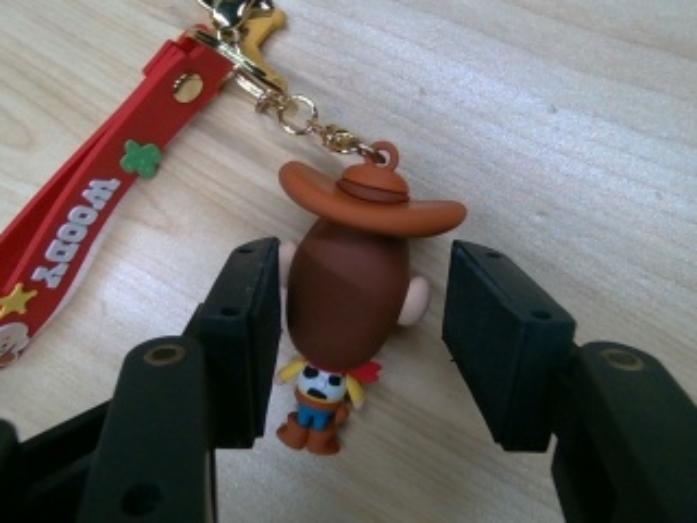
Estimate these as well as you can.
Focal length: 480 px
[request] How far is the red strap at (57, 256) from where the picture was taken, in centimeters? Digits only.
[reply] 11.6
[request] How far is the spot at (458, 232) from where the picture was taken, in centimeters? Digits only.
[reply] 12.3
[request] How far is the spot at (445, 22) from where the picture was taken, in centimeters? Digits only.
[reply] 12.4
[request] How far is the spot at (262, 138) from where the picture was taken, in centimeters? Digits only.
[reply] 12.6
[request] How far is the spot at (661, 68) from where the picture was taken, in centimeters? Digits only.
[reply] 12.1
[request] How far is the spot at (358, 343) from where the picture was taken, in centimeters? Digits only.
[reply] 8.9
